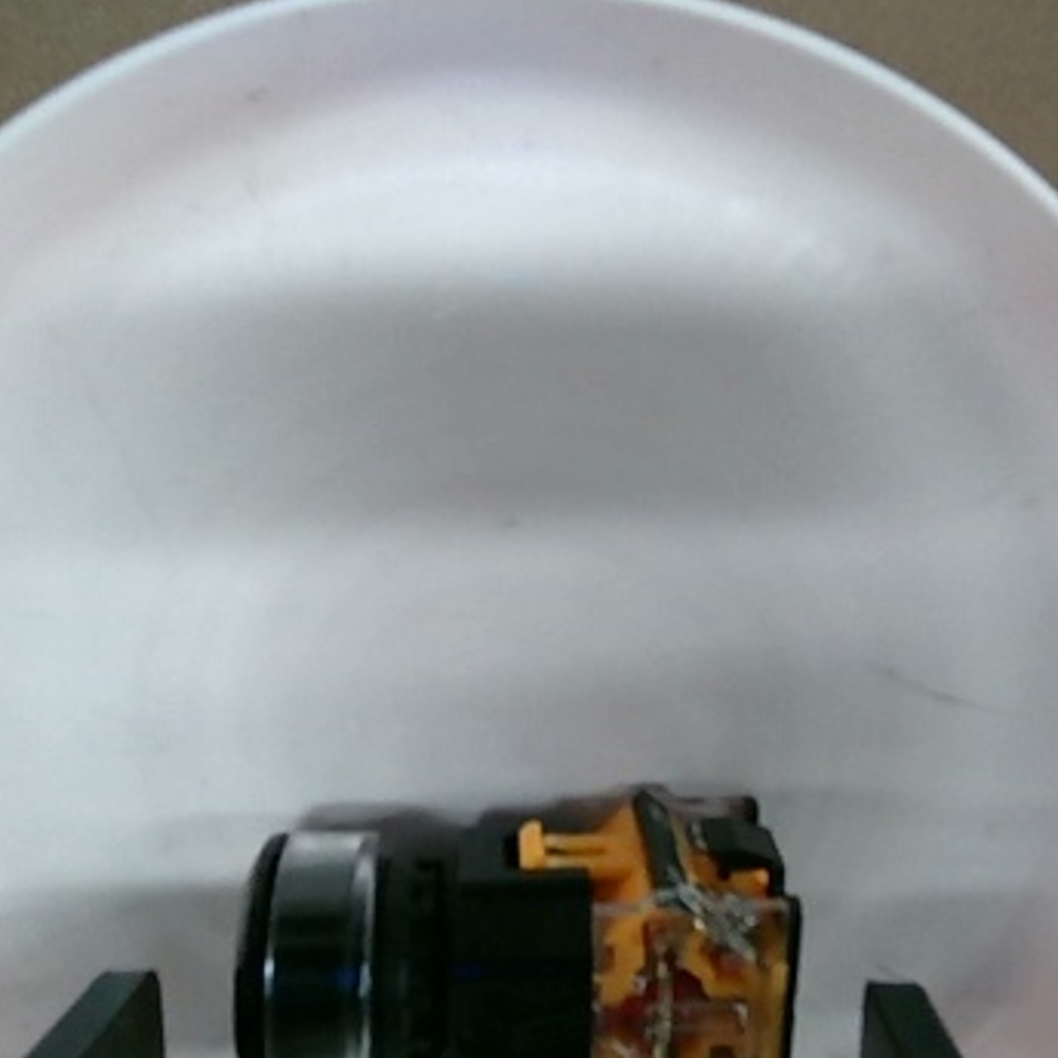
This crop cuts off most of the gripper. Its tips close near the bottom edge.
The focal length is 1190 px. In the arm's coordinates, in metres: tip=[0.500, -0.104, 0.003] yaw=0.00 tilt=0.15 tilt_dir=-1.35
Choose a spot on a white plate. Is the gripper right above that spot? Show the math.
White plate: at (453, 389)
Spot straight below the gripper: (522, 1010)
Offset right in the picture ≈ -0.006 m
Offset up in the picture ≈ 0.085 m
Picture right, in the arm's axes = (cos(yaw), sin(yaw)) = (cos(0.00), sin(0.00)) = (1.000, 0.000)
Picture up, in the arm's axes = (-sin(yaw), cos(yaw)) = (0.000, 1.000)
Move = offset right · picture right + offset up · picture up = -0.006 · (1.000, 0.000) + 0.085 · (0.000, 1.000) = (-0.006, 0.085) m
New position = tip + move = (0.500, -0.104) + (-0.006, 0.085) = (0.494, -0.019) m
Distance to move = √((-0.006)² + 0.085²) = 0.085 m
Lined up (within 0.02 m)? 0.085 ≥ 0.02, so no
